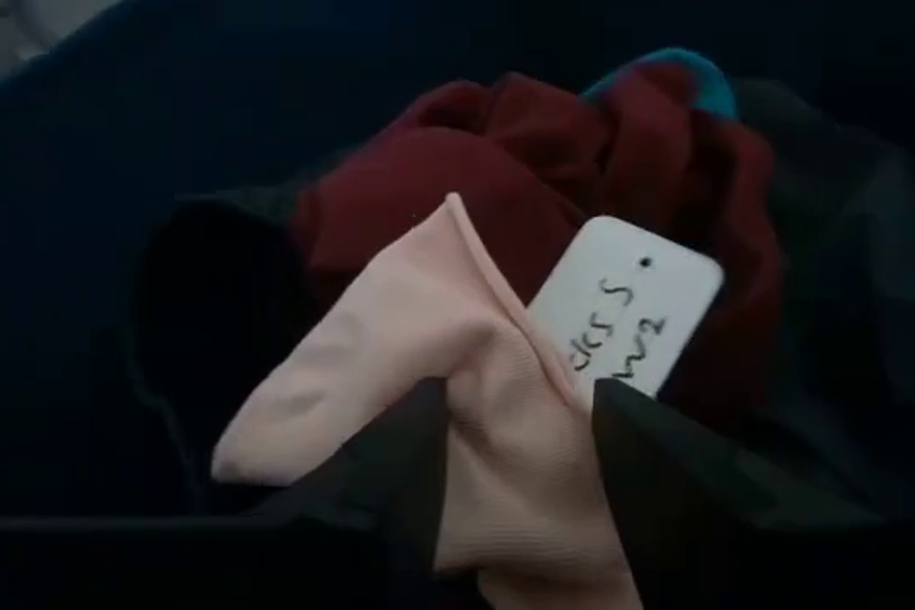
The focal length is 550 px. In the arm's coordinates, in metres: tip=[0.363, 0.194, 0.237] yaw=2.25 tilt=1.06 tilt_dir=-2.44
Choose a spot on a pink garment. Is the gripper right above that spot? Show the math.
Pink garment: pixel (490, 405)
Where the gripper would land: (524, 407)
Gap right in the picture ≈ -0.006 m
Gap up in the picture ≈ 0.000 m
Picture right, in the arm's axes = (cos(yaw), sin(yaw)) = (cos(2.25), sin(2.25)) = (-0.628, 0.778)
Picture up, in the arm's axes = (-sin(yaw), cos(yaw)) = (-0.778, -0.628)
Move = gap right × picture right + gap up × picture up = -0.006 × (-0.628, 0.778) + 0.000 × (-0.778, -0.628) = (0.004, -0.005) m
New position = tip + move = (0.363, 0.194) + (0.004, -0.005) = (0.367, 0.189) m
Distance to move = √(0.004² + (-0.005)²) = 0.006 m
Lined up (within 0.02 m)? 0.006 < 0.02, so yes
